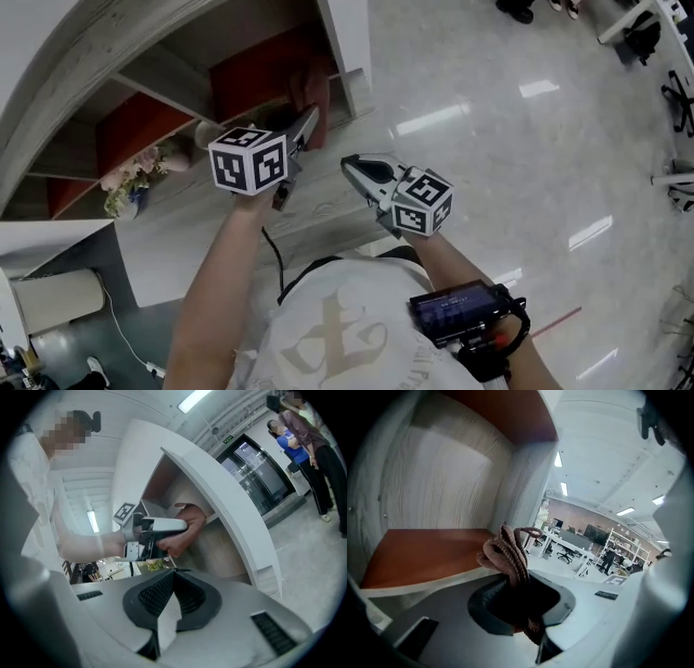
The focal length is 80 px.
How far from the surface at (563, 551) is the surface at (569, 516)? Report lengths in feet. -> 6.6 ft
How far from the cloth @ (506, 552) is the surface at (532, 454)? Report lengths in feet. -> 0.7 ft
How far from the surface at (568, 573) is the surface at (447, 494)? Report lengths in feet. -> 8.8 ft
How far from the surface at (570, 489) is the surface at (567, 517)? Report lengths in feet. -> 5.1 ft
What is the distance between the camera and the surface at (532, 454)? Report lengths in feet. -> 0.5 ft
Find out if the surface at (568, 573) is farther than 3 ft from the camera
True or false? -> true
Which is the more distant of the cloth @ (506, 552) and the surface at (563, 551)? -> the surface at (563, 551)
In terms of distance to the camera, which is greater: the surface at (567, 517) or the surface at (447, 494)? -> the surface at (567, 517)
